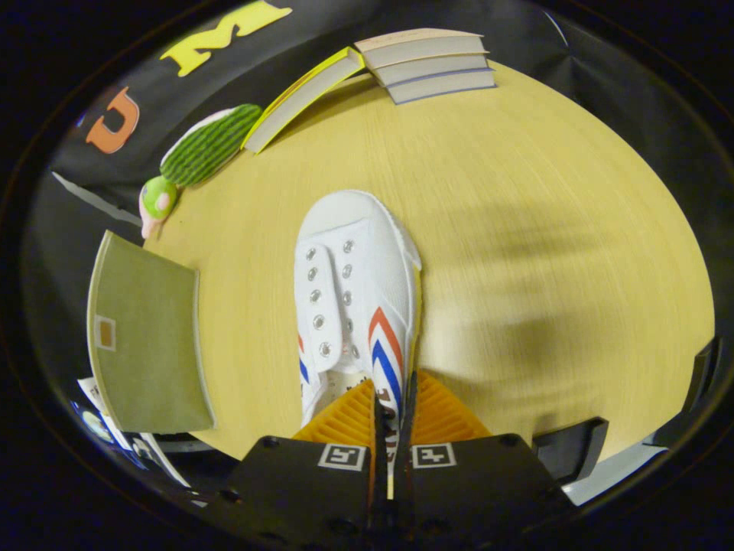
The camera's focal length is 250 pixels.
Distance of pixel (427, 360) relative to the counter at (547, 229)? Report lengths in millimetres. approximately 159 mm
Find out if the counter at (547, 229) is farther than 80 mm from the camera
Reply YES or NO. YES
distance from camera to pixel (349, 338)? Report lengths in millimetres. approximately 150 mm
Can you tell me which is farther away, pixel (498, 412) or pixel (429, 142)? pixel (429, 142)
